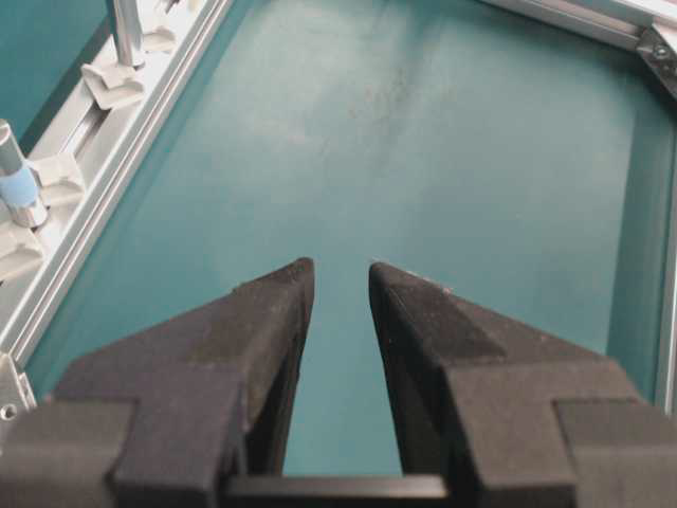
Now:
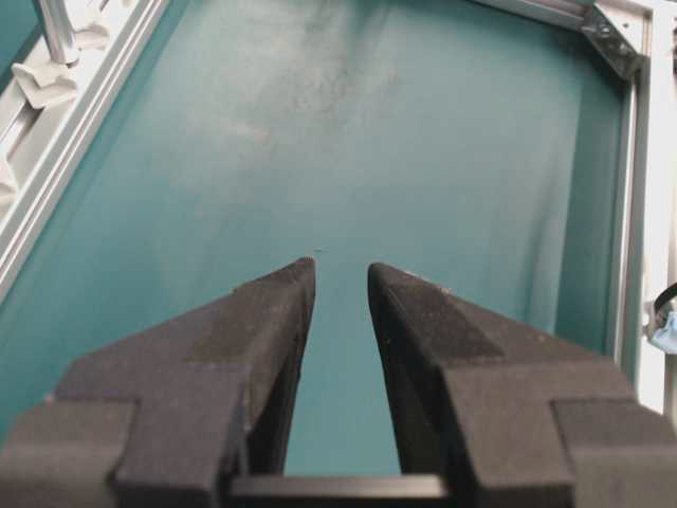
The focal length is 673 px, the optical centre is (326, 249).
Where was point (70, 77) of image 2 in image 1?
[138, 80]
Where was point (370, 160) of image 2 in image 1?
[424, 171]
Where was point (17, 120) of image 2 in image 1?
[84, 120]
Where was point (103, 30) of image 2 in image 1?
[170, 34]
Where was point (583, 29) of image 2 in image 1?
[638, 49]
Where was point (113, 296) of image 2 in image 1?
[171, 295]
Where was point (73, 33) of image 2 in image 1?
[142, 35]
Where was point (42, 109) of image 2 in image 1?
[110, 110]
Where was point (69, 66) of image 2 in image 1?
[136, 68]
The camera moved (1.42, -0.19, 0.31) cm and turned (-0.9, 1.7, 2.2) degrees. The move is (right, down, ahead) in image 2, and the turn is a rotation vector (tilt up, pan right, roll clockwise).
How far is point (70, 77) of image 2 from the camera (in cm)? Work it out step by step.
Match in image 1: (138, 80)
Lens distortion: small
With the camera's turn undone = (138, 80) rotated by (0.9, -1.7, -2.2) degrees = (109, 75)
Disparity in x = 109 - 70 = 39 px
Pixels from centre = 109 - 326 = -217 px
Depth = (focal length · move right - pixels from centre · move ahead) / disparity = (673 · 1.42 - (-217) · 0.31) / 39 = (955.66 - (-67.27)) / 39 = 1022.93 / 39 = 26.2 cm
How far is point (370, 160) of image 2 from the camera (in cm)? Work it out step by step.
Match in image 1: (424, 171)
Lens distortion: small
With the camera's turn undone = (424, 171) rotated by (0.9, -1.7, -2.2) degrees = (401, 157)
Disparity in x = 401 - 370 = 31 px
Pixels from centre = 401 - 326 = 75 px
Depth = (focal length · move right - pixels from centre · move ahead) / disparity = (673 · 1.42 - 75 · 0.31) / 31 = (955.66 - 23.25) / 31 = 932.41 / 31 = 30.1 cm
